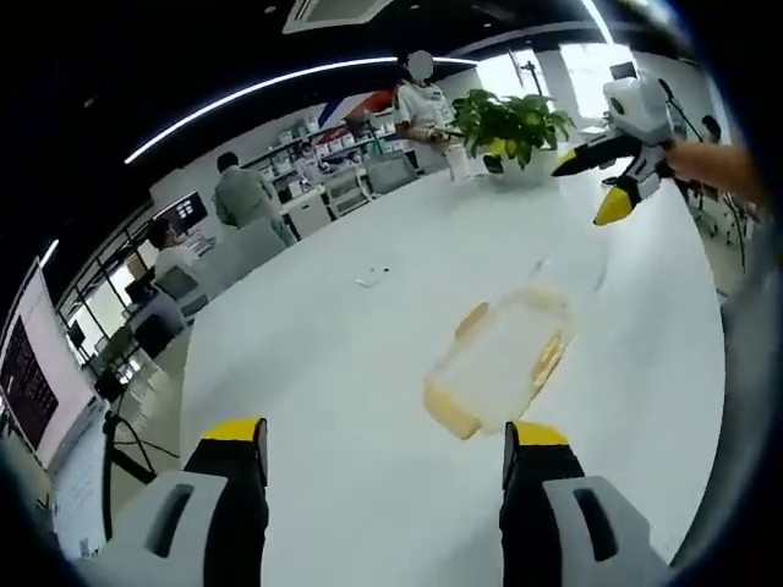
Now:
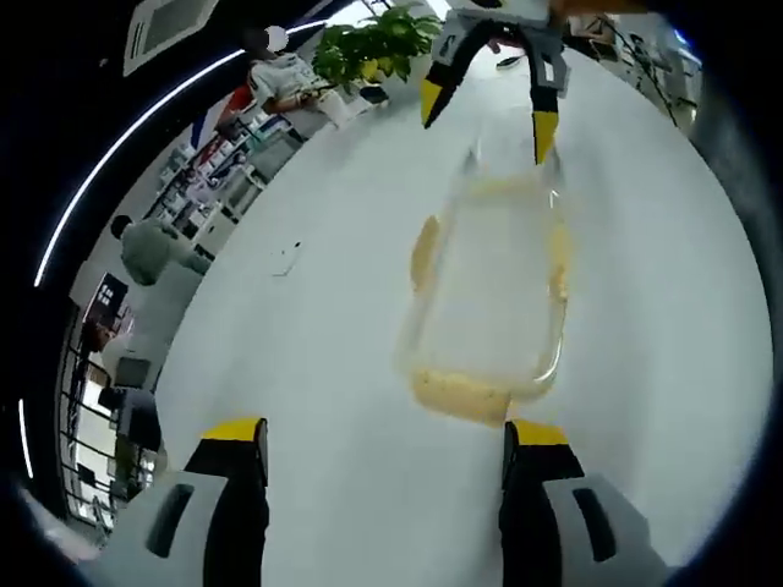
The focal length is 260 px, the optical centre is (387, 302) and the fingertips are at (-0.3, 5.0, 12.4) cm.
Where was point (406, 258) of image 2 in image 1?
[457, 321]
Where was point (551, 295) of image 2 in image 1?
[530, 380]
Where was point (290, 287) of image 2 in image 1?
[362, 301]
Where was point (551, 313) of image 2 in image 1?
[525, 391]
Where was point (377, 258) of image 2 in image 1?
[439, 311]
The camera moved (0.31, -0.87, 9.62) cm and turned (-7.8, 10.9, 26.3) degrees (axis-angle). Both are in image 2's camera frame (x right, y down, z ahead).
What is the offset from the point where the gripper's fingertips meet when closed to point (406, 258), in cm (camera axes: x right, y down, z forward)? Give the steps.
Same point in image 1: (457, 321)
Lens distortion: small
With the camera's turn undone = (457, 321) rotated by (7.8, -10.9, -26.3) degrees = (401, 265)
Disparity in y = 265 − 258 = 7 px, too small to triangulate
Depth ≈ 23.6 cm
Right of the camera = (x − centre x) × depth / focal length = (406 − 387) × 23.6 / 260 = 1.7 cm
Down from the camera = (y − centre y) × depth / focal length = (258 − 302) × 23.6 / 260 = -4.0 cm
Offset = (right, down, depth) − fingertips = (1.7, -4.0, 23.6) − (-0.3, 5.0, 12.4) = (2.0, -9.0, 11.2) cm
Is that point where the fingertips would close? no
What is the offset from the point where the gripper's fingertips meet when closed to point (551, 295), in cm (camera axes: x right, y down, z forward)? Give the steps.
Same point in image 1: (530, 380)
Lens distortion: too large to triangulate
Depth ≈ 14.7 cm
Right of the camera ≈ 10.9 cm
Down from the camera ≈ -0.5 cm
Offset = (right, down, depth) − fingertips = (10.9, -0.5, 14.7) − (-0.3, 5.0, 12.4) = (11.2, -5.5, 2.3) cm
Is that point where the fingertips would close? no
